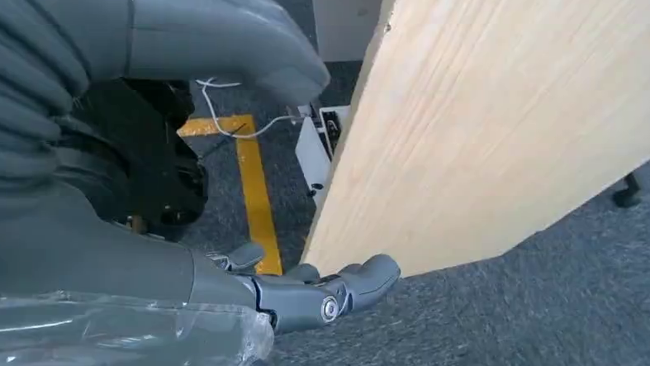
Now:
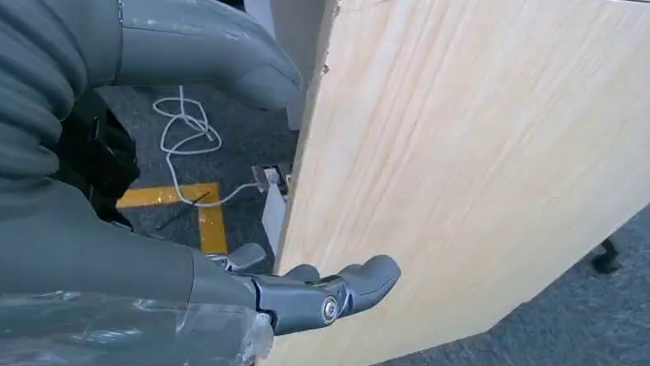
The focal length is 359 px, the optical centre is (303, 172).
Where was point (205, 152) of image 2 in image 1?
[238, 84]
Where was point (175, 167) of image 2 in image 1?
[211, 99]
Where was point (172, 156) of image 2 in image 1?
[207, 89]
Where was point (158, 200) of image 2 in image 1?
[199, 131]
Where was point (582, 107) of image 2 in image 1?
[619, 54]
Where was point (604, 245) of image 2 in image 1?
[626, 181]
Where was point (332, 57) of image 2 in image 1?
[395, 17]
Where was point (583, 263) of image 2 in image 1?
[602, 198]
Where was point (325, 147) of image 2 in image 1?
[379, 93]
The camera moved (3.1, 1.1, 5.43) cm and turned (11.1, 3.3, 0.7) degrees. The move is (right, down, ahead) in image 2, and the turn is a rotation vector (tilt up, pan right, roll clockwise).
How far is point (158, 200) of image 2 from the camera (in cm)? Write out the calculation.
In image 1: (199, 131)
Lens distortion: small
With the camera's turn undone = (199, 131) rotated by (-11.1, -3.3, -0.7) degrees = (176, 202)
Shift in x = 176 - 158 = 18 px
Pixels from centre = 176 - 303 = -127 px
Depth = (focal length * move right - pixels from centre * move ahead) / shift = (359 * 3.1 - (-127) * 5.43) / 18 = (1112.9 - (-689.61)) / 18 = 1802.51 / 18 = 100.1 cm
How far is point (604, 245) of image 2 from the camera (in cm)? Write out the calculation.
In image 1: (626, 181)
Lens distortion: small
With the camera's turn undone = (626, 181) rotated by (-11.1, -3.3, -0.7) degrees = (597, 246)
Shift in x = 597 - 604 = -7 px, too small to triangulate
Estimated depth ~ 105.7 cm
